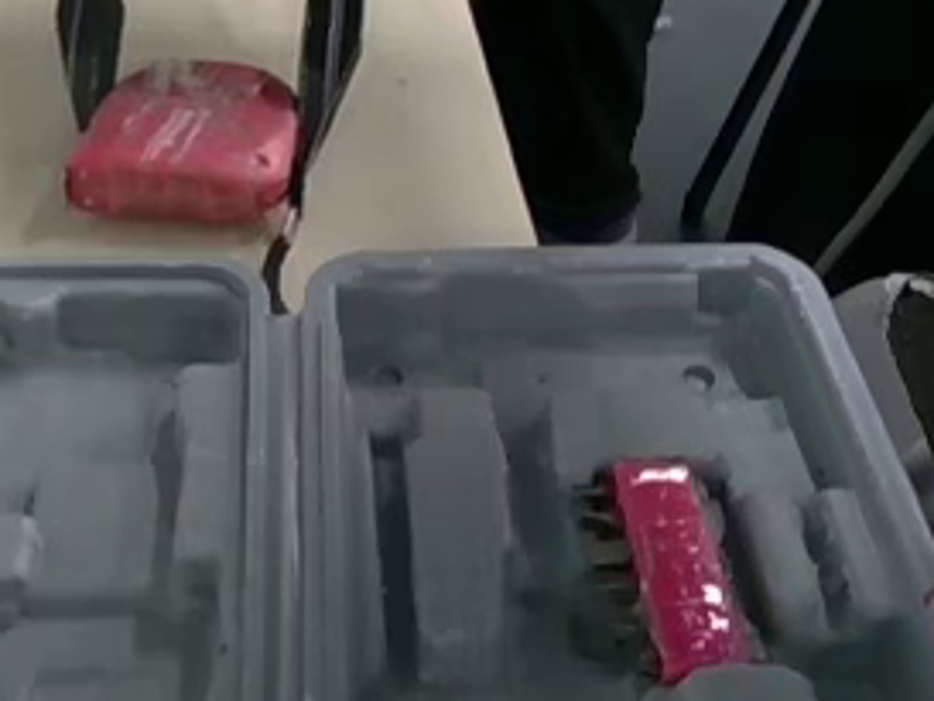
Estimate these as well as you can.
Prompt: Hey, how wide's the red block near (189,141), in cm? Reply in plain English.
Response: The breadth of the red block near (189,141) is about 5.6 cm.

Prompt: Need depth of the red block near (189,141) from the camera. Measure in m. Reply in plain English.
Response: The depth of the red block near (189,141) is 0.350 m.

